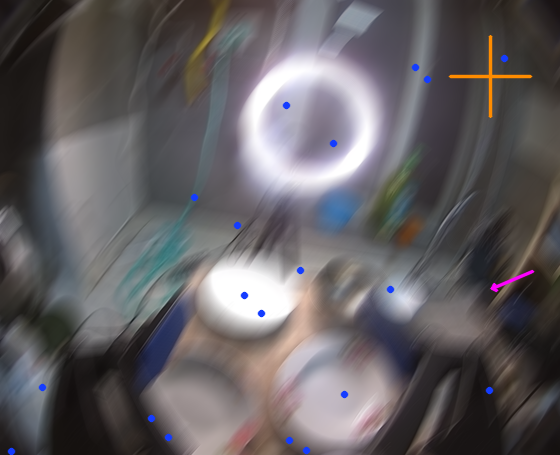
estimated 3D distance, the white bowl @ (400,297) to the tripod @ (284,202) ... 34.5 cm
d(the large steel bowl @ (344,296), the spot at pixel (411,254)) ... 38.4 cm
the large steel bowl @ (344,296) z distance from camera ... 42.5 cm
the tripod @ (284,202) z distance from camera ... 45.6 cm
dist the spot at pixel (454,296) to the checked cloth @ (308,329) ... 55.5 cm
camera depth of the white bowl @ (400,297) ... 42.3 cm
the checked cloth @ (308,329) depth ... 37.2 cm
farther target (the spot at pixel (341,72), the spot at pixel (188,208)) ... the spot at pixel (188,208)
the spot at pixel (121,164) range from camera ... 40.8 cm
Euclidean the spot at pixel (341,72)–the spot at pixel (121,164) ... 52.5 cm
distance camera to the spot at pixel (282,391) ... 24.4 cm
